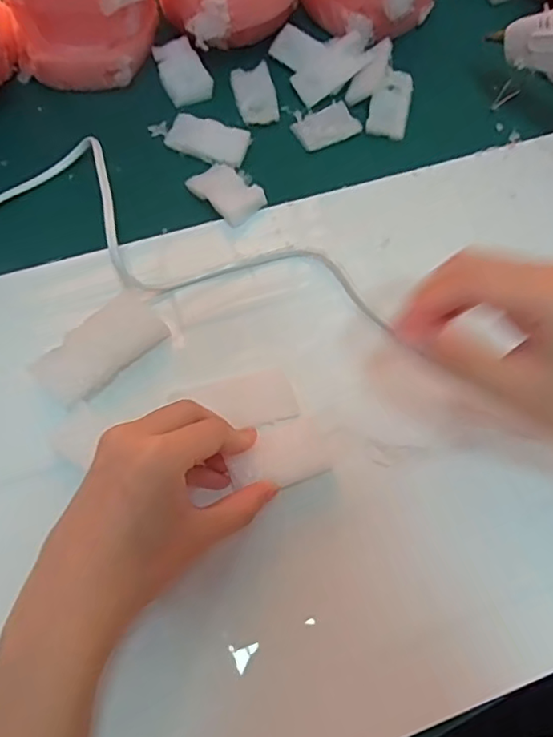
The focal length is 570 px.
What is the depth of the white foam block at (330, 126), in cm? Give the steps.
Opposite edges: (301, 145), (357, 118)
Physical size: about 4.4 cm
Size in the image = sqrt((357 - 301)^2 + (145 - 118)^2) = 62 px
Depth = focal length * physical size / size in the image = 570 * 4.4 / 62 = 40.5 cm
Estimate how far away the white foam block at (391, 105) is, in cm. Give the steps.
Opposite edges: (397, 70), (384, 137)
Physical size: about 4.9 cm
Size in the image = sqrt((397 - 384)^2 + (137 - 70)^2) = 68 px
Depth = focal length * physical size / size in the image = 570 * 4.9 / 68 = 41.1 cm
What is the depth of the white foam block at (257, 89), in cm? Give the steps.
Opposite edges: (242, 69), (260, 125)
Physical size: about 4.3 cm
Size in the image = sqrt((260 - 242)^2 + (125 - 69)^2) = 59 px
Depth = focal length * physical size / size in the image = 570 * 4.3 / 59 = 41.5 cm
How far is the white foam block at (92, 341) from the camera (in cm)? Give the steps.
Opposite edges: (48, 390), (153, 307)
Physical size: about 7.4 cm
Size in the image = sqrt((153 - 48)^2 + (390 - 307)^2) = 134 px
Depth = focal length * physical size / size in the image = 570 * 7.4 / 134 = 31.5 cm
